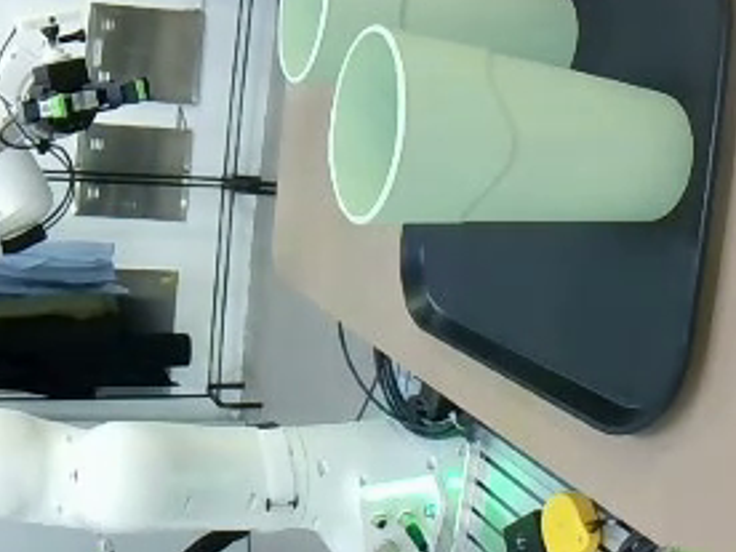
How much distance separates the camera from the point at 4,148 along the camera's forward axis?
1125 mm

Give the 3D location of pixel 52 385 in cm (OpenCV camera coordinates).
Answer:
(-141.4, 48.2, 416.2)

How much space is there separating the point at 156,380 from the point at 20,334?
2.145 feet

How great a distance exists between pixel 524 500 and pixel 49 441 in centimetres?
44.8

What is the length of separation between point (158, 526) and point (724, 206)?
2.079ft

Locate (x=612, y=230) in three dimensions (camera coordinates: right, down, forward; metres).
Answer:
(0.130, -0.025, 0.506)

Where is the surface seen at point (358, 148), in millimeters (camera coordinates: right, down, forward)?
(-4, -60, 455)

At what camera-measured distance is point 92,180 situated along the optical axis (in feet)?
13.73

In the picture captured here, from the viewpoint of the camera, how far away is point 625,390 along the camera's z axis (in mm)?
491

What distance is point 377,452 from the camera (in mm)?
978

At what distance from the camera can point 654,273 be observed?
18.53 inches

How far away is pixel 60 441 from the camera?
881mm

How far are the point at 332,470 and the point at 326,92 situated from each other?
382mm

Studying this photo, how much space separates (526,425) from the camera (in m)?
0.58

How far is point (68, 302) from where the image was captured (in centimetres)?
415.2

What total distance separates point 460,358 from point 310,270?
1.165ft

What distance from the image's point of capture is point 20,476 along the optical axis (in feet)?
2.81
